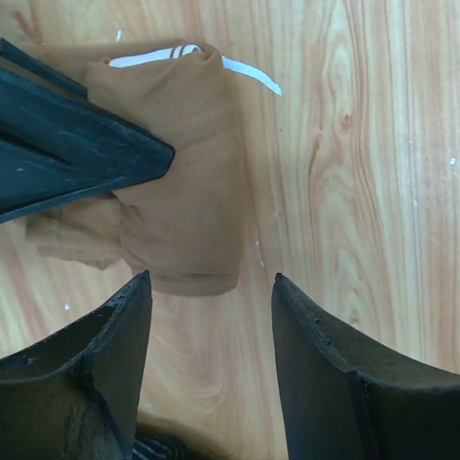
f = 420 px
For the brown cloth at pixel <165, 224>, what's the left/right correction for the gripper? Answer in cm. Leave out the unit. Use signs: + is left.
2
